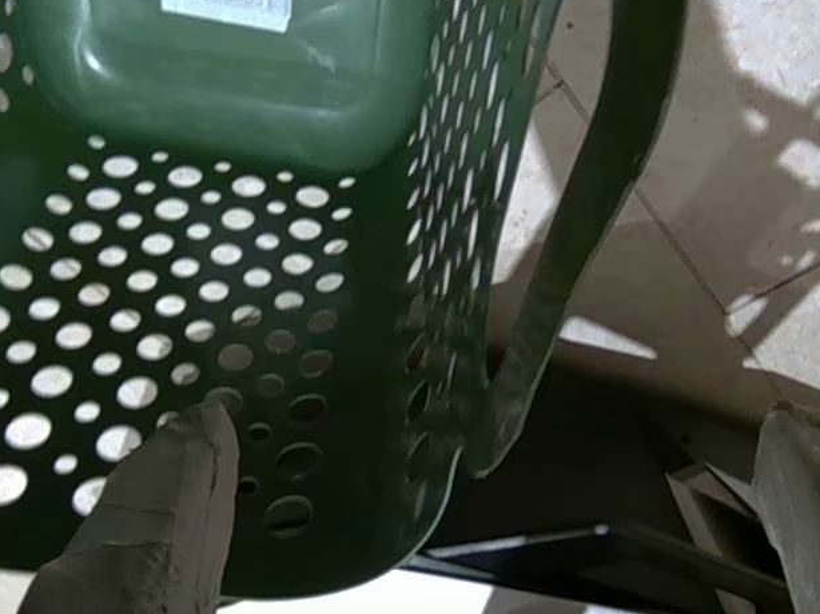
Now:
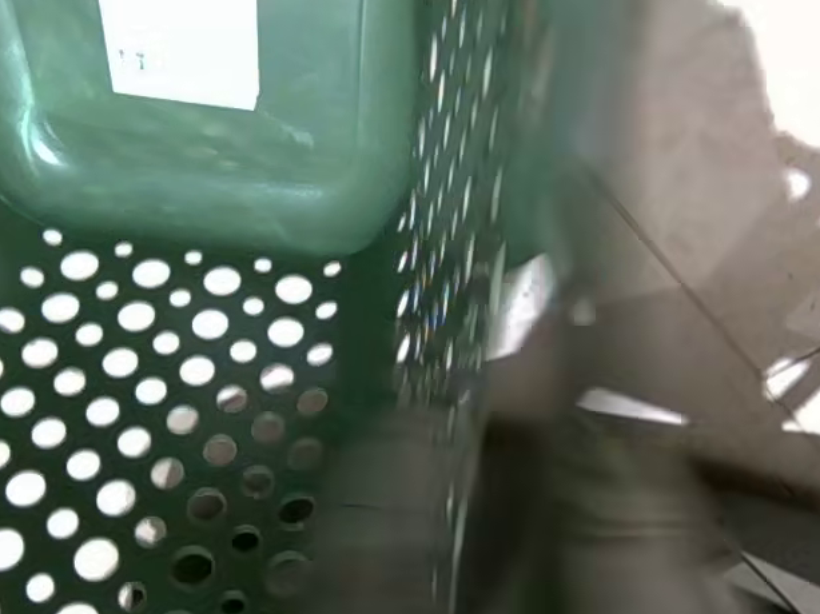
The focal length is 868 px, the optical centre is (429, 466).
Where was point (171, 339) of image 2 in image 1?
[203, 229]
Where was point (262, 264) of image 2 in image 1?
[284, 176]
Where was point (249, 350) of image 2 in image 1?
[272, 241]
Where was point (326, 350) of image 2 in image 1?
[341, 243]
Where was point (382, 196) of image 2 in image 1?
[394, 121]
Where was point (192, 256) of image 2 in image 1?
[222, 166]
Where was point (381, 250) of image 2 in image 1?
[390, 167]
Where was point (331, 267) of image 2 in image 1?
[346, 181]
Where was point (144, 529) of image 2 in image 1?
[180, 371]
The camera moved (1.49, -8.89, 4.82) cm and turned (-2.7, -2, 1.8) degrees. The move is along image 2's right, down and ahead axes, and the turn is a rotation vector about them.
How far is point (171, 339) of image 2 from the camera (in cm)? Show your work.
Same point in image 1: (203, 229)
Lens distortion: small
With the camera's turn undone = (203, 229) rotated by (2.7, 2, -1.8) degrees = (224, 194)
Disparity in y = 194 - 339 = -145 px
Pixels from centre = 194 - 466 = -272 px
Depth = (focal length × move down - pixels from centre × move ahead) / disparity = (868 × (-8.89) - (-272) × 4.82) / (-145) = (-7716.52 - (-1311.04)) / (-145) = -6405.48 / (-145) = 44.2 cm
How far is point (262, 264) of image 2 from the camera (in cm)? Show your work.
Same point in image 1: (284, 176)
Lens distortion: small
With the camera's turn undone = (284, 176) rotated by (2.7, 2, -1.8) degrees = (303, 136)
Disparity in y = 136 - 264 = -128 px
Pixels from centre = 136 - 466 = -330 px
Depth = (focal length × move down - pixels from centre × move ahead) / disparity = (868 × (-8.89) - (-330) × 4.82) / (-128) = (-7716.52 - (-1590.6)) / (-128) = -6125.92 / (-128) = 47.9 cm
